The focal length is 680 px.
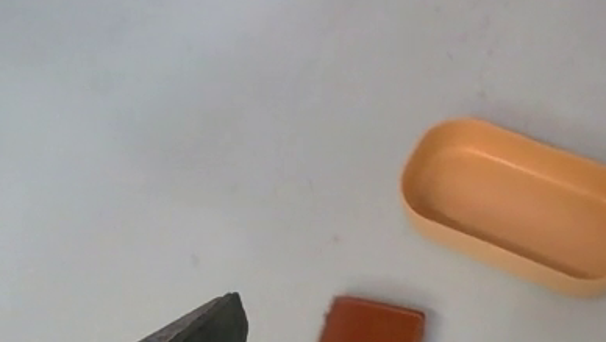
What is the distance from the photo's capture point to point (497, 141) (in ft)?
1.795

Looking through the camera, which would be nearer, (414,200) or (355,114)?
(414,200)

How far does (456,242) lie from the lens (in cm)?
51.6

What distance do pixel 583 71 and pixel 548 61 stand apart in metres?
0.033

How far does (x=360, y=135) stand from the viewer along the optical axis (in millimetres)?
601

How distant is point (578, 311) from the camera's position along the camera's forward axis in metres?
0.474

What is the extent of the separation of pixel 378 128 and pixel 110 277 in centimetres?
25.4

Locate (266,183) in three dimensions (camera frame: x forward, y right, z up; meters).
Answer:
(0.594, -0.028, -0.012)

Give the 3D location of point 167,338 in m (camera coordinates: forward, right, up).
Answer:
(0.118, -0.022, -0.028)

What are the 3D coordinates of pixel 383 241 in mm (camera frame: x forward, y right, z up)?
(541, 66, -57)

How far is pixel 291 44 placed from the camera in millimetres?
673

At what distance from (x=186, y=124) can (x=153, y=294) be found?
0.539 ft

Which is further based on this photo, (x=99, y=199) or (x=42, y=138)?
(x=42, y=138)

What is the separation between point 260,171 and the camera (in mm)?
602

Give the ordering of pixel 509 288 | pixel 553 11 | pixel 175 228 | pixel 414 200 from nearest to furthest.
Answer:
pixel 509 288 → pixel 414 200 → pixel 175 228 → pixel 553 11

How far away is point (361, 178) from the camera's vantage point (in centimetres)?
57.7

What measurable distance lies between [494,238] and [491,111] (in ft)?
0.412

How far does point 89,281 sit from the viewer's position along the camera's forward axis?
0.581 metres

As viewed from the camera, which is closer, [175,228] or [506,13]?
[175,228]

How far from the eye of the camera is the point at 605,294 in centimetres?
47.6

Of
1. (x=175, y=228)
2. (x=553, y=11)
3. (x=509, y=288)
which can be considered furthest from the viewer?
(x=553, y=11)

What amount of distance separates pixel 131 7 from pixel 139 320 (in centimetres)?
34.1

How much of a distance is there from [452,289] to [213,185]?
226mm
